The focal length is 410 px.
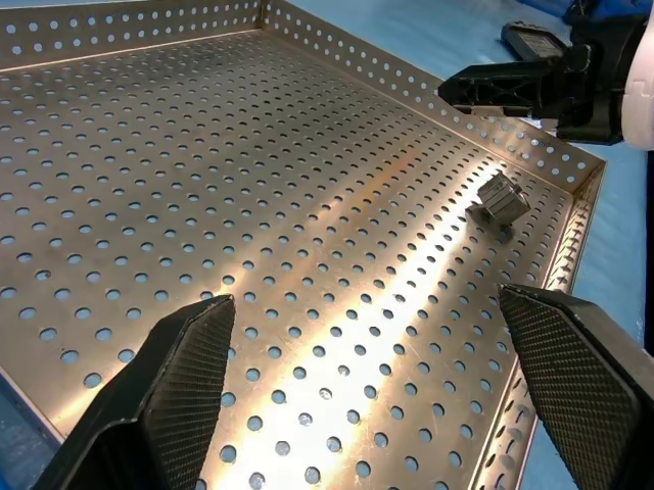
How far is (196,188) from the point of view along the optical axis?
25.0cm

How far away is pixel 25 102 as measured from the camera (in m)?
0.27

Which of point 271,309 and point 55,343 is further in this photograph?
point 271,309

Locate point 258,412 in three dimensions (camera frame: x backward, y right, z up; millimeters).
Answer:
(-165, -27, -67)

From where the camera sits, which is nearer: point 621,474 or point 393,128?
point 621,474

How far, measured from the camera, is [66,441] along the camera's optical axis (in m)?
0.06

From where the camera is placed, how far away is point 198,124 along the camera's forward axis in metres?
0.30

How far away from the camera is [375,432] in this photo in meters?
0.17

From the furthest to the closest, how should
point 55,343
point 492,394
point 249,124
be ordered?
point 249,124, point 492,394, point 55,343

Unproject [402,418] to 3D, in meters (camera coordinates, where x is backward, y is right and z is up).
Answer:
(-0.181, 0.035, -0.076)

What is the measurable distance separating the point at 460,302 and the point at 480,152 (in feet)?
0.68

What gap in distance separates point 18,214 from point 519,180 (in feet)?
1.24

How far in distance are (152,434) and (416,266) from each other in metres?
0.21

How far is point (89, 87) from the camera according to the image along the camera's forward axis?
29.7cm

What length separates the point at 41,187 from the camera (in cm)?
21.9

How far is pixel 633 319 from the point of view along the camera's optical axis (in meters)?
0.28

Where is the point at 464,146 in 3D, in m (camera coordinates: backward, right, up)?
(-0.386, 0.135, 0.101)

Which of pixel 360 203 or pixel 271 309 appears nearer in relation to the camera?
pixel 271 309

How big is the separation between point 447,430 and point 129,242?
182 millimetres

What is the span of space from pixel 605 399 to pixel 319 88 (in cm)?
38.1

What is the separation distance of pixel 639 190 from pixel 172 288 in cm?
49.3

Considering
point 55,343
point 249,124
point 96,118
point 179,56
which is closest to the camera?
point 55,343

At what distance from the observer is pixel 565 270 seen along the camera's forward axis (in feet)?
0.82
